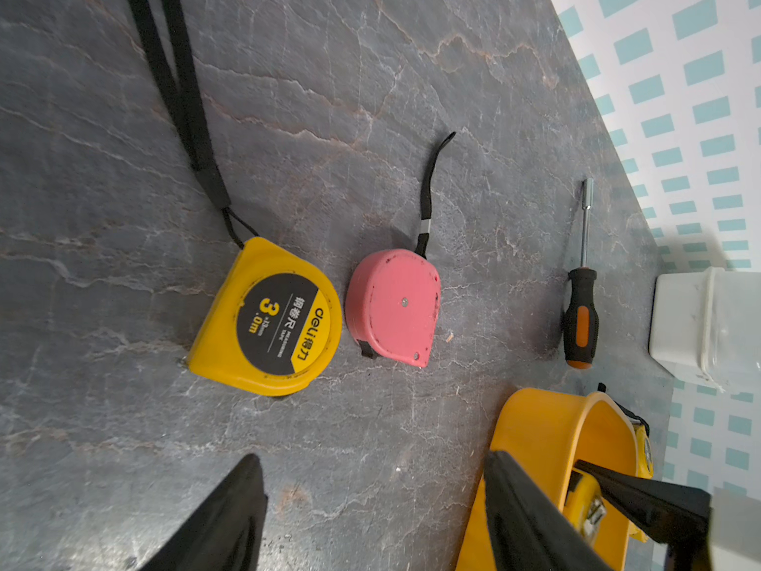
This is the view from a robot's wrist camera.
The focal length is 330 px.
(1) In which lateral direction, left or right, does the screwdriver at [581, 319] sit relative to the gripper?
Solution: right
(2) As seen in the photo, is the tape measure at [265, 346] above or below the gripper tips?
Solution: above
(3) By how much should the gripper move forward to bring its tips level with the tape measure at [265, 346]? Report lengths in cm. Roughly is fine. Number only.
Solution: 5
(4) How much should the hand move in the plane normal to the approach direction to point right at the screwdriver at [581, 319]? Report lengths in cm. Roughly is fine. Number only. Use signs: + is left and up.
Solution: (-21, -9)
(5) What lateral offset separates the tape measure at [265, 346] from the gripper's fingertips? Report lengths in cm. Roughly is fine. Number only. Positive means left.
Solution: 4
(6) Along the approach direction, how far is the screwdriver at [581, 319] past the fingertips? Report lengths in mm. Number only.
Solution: 221
